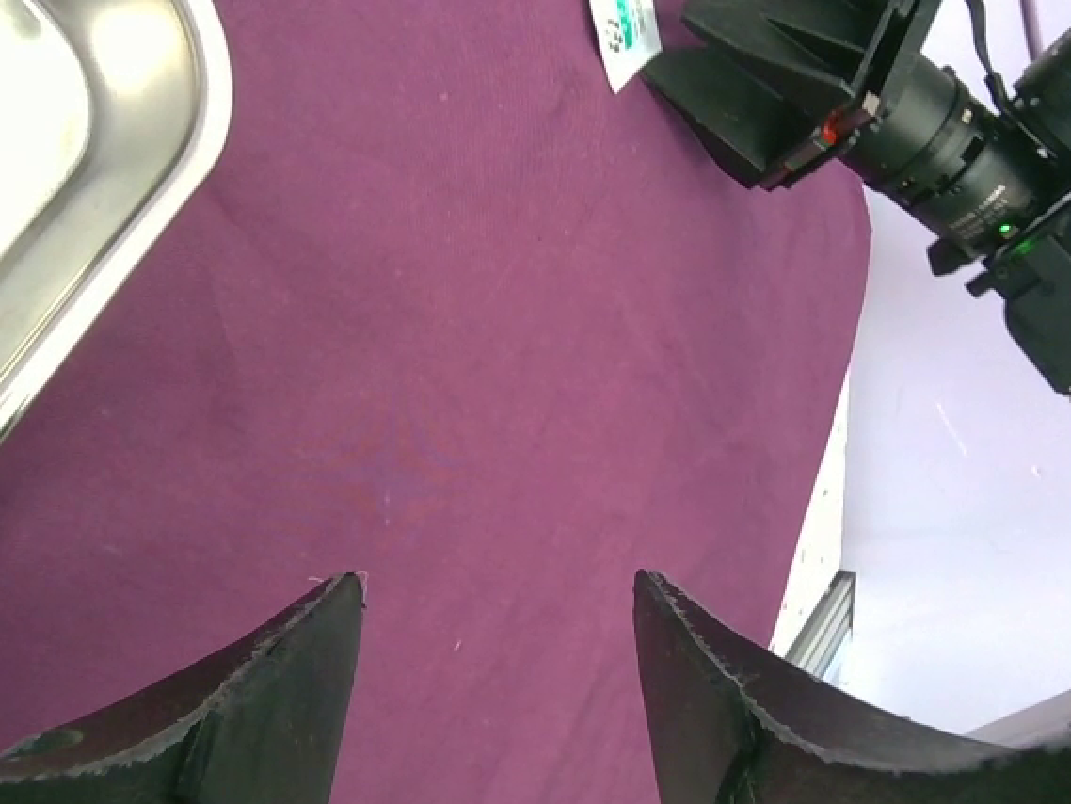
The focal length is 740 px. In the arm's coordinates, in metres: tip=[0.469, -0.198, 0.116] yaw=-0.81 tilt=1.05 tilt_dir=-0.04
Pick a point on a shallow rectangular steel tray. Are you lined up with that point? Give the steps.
Shallow rectangular steel tray: at (170, 187)
Spot straight below the gripper: (232, 501)
Error right in the picture ≈ -0.033 m
Error up in the picture ≈ 0.076 m
Picture right, in the arm's axes = (cos(yaw), sin(yaw)) = (cos(-0.81), sin(-0.81)) = (0.689, -0.724)
Picture up, in the arm's axes = (-sin(yaw), cos(yaw)) = (0.724, 0.689)
Move = error right * picture right + error up * picture up = -0.033 * (0.689, -0.724) + 0.076 * (0.724, 0.689) = (0.032, 0.076) m
New position = tip + move = (0.469, -0.198) + (0.032, 0.076) = (0.501, -0.122) m
Distance to move = sqrt(0.032^2 + 0.076^2) = 0.082 m
Lined up (within 0.02 m)? 0.082 >= 0.02, so no
